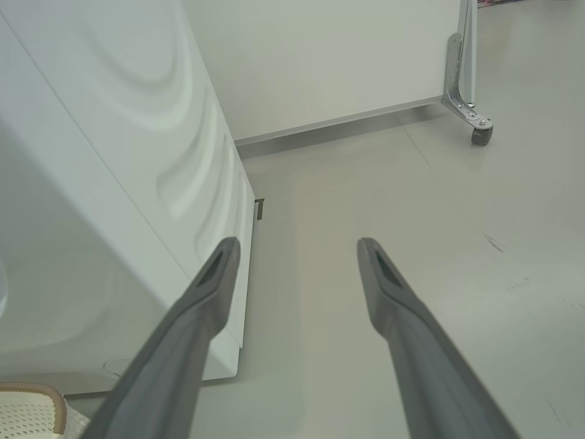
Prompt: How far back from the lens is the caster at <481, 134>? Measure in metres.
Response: 0.842m

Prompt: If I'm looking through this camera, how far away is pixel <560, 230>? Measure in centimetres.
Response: 57.1cm

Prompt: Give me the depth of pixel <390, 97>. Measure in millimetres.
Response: 970mm

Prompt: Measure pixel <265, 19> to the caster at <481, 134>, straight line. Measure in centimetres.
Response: 65.6cm

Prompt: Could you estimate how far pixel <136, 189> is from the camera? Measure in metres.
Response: 0.299m

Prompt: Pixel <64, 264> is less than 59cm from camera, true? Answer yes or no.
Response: yes

